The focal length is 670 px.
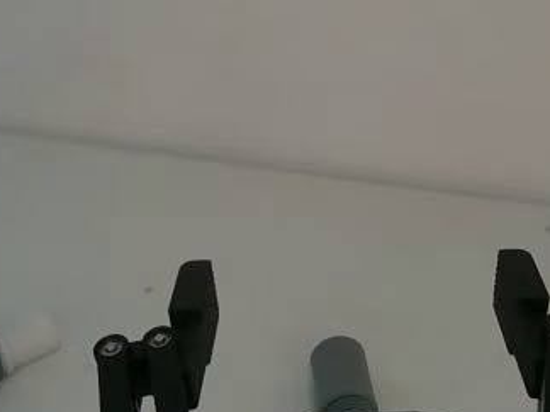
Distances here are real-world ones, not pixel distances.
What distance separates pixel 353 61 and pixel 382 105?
4.1 cm

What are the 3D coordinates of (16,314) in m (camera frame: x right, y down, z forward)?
(-0.144, 0.060, 0.395)

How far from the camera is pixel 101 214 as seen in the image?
0.469 meters

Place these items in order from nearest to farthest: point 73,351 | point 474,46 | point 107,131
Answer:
point 73,351 → point 474,46 → point 107,131

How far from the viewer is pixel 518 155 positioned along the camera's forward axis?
0.487 m

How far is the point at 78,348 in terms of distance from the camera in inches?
14.69

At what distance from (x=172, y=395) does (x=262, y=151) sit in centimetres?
41.6

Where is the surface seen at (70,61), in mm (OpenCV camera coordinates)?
(-166, -119, 549)

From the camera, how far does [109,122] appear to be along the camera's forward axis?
57.3cm

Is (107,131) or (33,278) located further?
(107,131)

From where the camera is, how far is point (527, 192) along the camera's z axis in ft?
1.654

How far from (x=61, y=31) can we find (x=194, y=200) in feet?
0.608

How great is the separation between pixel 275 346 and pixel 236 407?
43 mm

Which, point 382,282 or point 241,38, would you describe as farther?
point 241,38

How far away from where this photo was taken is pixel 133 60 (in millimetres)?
532

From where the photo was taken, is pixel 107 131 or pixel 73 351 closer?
pixel 73 351

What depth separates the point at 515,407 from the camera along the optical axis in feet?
1.106

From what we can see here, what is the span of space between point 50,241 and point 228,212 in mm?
116

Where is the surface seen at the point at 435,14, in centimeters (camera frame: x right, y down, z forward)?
(11.0, -13.2, 44.2)

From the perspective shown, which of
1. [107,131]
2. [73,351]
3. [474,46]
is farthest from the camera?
[107,131]

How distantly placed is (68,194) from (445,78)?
11.13 inches

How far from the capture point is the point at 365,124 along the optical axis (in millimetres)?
507

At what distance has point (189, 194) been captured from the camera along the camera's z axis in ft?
1.598
